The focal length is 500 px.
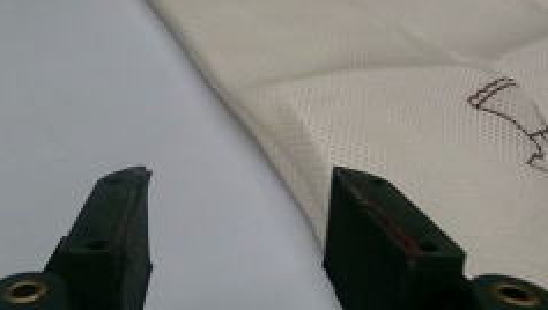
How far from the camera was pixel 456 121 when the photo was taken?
1.140 feet

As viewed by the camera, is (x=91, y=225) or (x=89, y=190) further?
(x=89, y=190)

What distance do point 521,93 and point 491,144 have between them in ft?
0.18

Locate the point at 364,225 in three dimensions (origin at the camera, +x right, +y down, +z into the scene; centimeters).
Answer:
(1.5, 1.2, 8.9)

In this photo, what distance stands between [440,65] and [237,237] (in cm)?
20.7

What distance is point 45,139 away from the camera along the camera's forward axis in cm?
25.7

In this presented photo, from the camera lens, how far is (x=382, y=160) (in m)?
0.28

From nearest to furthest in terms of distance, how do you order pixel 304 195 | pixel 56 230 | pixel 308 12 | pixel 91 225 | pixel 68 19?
1. pixel 91 225
2. pixel 56 230
3. pixel 304 195
4. pixel 68 19
5. pixel 308 12

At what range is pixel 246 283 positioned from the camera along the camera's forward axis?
0.740 ft

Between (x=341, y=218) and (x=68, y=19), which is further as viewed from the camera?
(x=68, y=19)

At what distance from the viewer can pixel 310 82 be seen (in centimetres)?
31.0

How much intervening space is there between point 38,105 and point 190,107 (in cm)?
9.0

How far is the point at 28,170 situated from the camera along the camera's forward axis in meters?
0.24

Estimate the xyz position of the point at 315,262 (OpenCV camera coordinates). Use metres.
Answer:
(0.019, 0.052, 0.244)

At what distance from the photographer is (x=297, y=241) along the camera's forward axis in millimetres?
251

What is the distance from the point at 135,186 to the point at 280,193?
185mm

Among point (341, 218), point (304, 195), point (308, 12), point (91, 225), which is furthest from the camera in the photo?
point (308, 12)

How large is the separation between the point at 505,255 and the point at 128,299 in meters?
0.24

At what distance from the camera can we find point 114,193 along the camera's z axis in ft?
0.28

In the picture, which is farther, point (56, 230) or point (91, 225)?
point (56, 230)

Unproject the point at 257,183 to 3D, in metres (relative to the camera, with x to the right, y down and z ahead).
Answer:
(-0.010, 0.016, 0.273)

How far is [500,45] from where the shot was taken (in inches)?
17.02

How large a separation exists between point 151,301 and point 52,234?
57 millimetres
